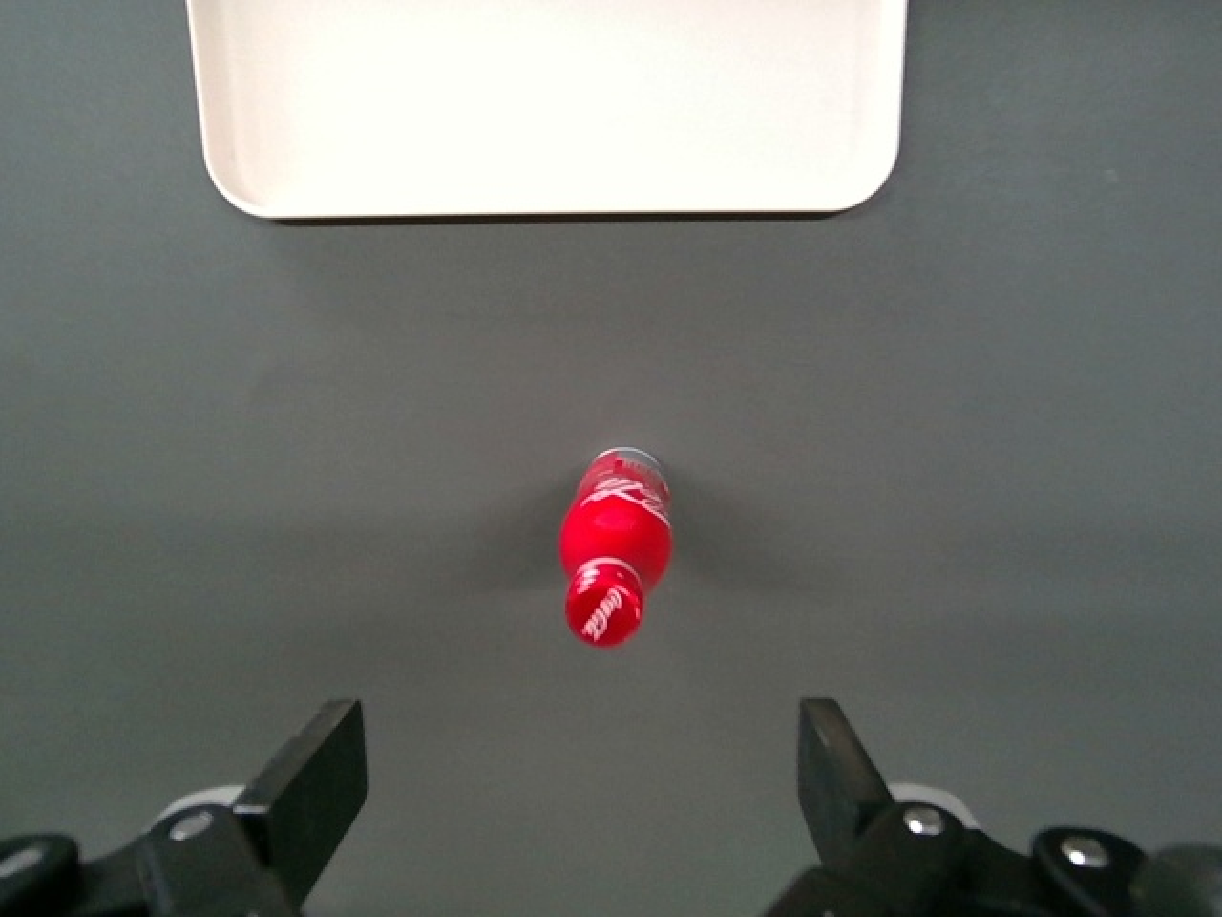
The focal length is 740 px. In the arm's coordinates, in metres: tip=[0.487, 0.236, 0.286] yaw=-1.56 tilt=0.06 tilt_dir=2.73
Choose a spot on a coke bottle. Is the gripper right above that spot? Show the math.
Coke bottle: pixel (615, 547)
Where the gripper would land: (609, 507)
Gap right in the image ≈ 0.004 m
Gap up in the image ≈ -0.011 m
Image right, in the arm's axes = (cos(yaw), sin(yaw)) = (cos(-1.56), sin(-1.56)) = (0.011, -1.000)
Image up, in the arm's axes = (-sin(yaw), cos(yaw)) = (1.000, 0.011)
Move = gap right * image right + gap up * image up = 0.004 * (0.011, -1.000) + (-0.011) * (1.000, 0.011) = (-0.011, -0.004) m
New position = tip + move = (0.487, 0.236) + (-0.011, -0.004) = (0.476, 0.232) m
Distance to move = sqrt((-0.011)^2 + (-0.004)^2) = 0.012 m
Lined up (within 0.02 m)? 0.012 < 0.02, so yes
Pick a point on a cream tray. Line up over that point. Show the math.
Cream tray: pixel (548, 106)
Where the gripper would land: (609, 507)
Gap right in the image ≈ -0.033 m
Gap up in the image ≈ 0.200 m
Image right, in the arm's axes = (cos(yaw), sin(yaw)) = (cos(-1.56), sin(-1.56)) = (0.011, -1.000)
Image up, in the arm's axes = (-sin(yaw), cos(yaw)) = (1.000, 0.011)
Move = gap right * image right + gap up * image up = -0.033 * (0.011, -1.000) + 0.200 * (1.000, 0.011) = (0.200, 0.035) m
New position = tip + move = (0.487, 0.236) + (0.200, 0.035) = (0.687, 0.271) m
Distance to move = sqrt(0.200^2 + 0.035^2) = 0.203 m
Lined up before the move (within 0.02 m)? 0.203 >= 0.02, so no
